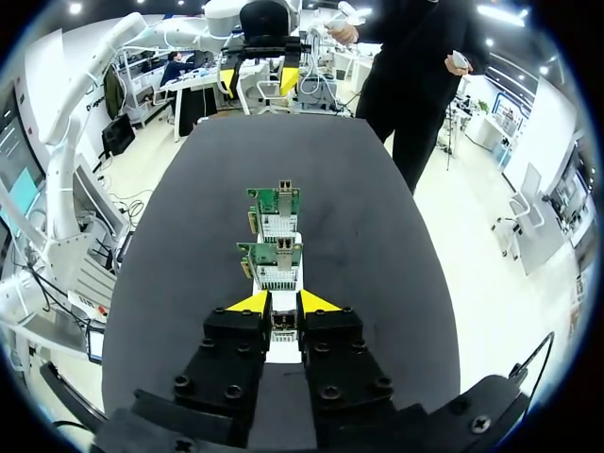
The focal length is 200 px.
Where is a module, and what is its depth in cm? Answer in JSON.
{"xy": [274, 214], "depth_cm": 26.5}
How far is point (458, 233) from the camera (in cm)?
129.4
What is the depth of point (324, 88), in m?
2.027
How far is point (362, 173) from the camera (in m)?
0.479
